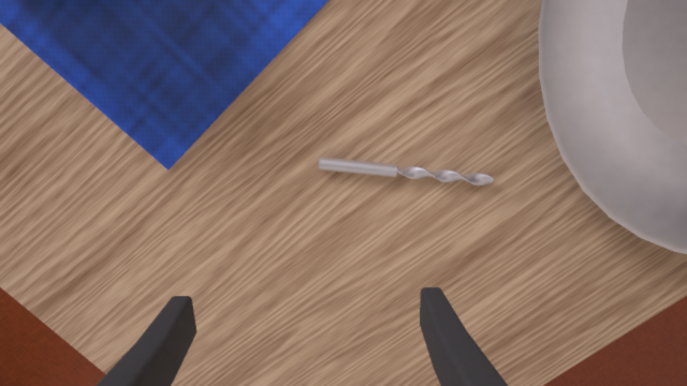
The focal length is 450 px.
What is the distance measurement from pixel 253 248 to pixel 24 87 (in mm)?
120

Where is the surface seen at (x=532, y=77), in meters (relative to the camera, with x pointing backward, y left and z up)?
(-0.194, -0.082, 0.050)

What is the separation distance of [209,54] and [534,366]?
0.225 metres

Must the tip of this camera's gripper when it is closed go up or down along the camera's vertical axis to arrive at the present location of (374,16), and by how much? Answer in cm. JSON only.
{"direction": "up", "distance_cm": 10.8}

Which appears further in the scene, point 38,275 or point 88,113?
point 38,275

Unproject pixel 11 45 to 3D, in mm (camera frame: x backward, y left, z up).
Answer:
(-186, 138, 61)

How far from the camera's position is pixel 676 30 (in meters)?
0.186

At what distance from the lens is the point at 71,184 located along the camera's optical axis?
20.5 centimetres

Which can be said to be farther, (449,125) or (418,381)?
(418,381)

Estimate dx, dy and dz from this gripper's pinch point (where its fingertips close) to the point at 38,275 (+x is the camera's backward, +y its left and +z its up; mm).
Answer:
(-86, 138, -5)

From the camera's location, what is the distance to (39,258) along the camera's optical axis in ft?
0.707

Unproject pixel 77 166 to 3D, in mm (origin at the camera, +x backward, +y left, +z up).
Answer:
(-202, 120, 12)

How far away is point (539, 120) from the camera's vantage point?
20.0cm

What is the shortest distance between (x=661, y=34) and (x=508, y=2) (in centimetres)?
6.5

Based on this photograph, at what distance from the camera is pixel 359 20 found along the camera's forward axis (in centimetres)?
18.6

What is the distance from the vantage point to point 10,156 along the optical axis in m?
0.200

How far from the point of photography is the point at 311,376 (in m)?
0.239

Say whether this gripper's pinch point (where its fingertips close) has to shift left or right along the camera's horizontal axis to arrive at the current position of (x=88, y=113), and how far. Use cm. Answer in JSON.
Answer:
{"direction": "left", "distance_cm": 10.0}

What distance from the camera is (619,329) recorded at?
0.234 metres

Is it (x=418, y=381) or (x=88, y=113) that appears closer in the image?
(x=88, y=113)

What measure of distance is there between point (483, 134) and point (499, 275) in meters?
0.072

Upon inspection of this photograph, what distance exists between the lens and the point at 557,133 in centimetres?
17.7

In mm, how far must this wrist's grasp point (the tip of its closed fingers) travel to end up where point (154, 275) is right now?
120

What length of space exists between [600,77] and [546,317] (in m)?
0.121

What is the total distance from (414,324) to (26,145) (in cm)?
20.1
